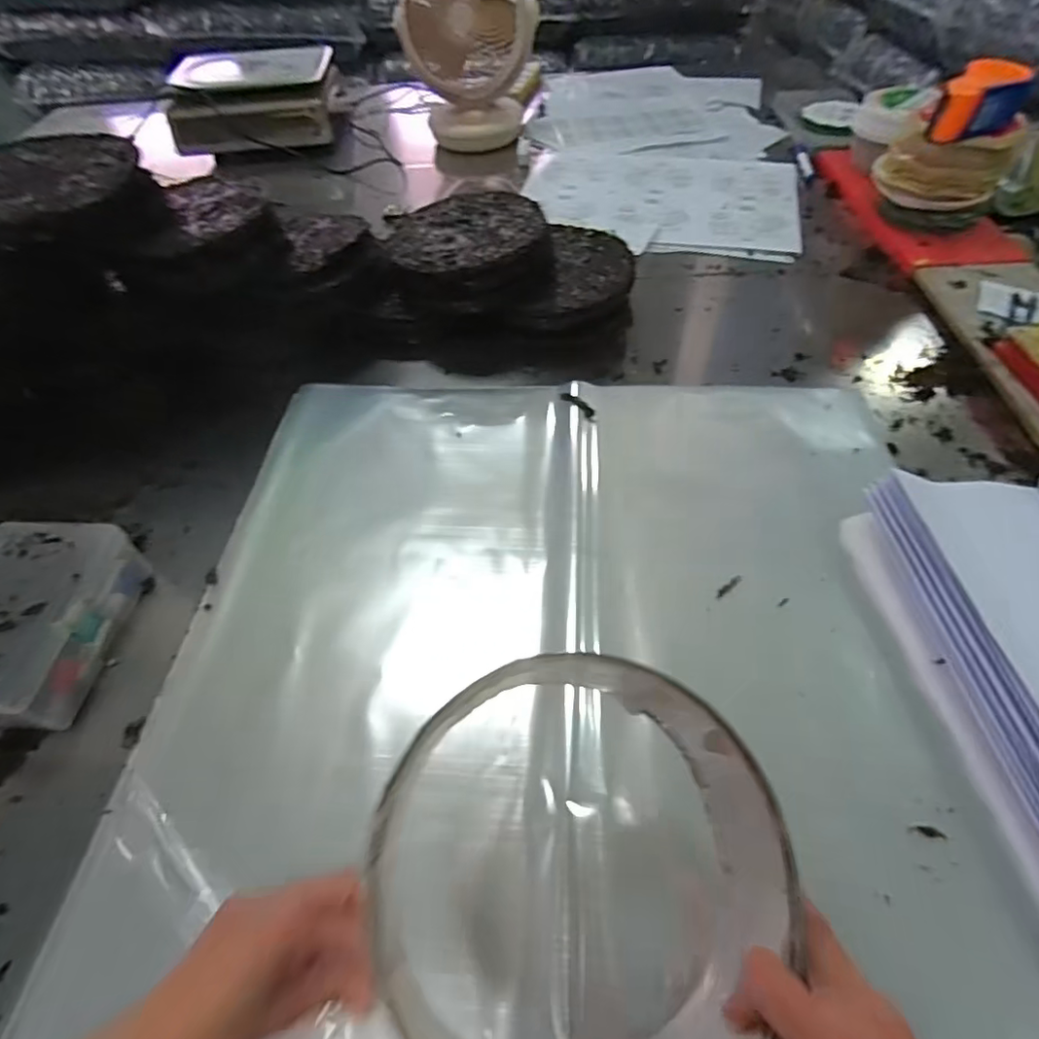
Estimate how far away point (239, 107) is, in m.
1.185
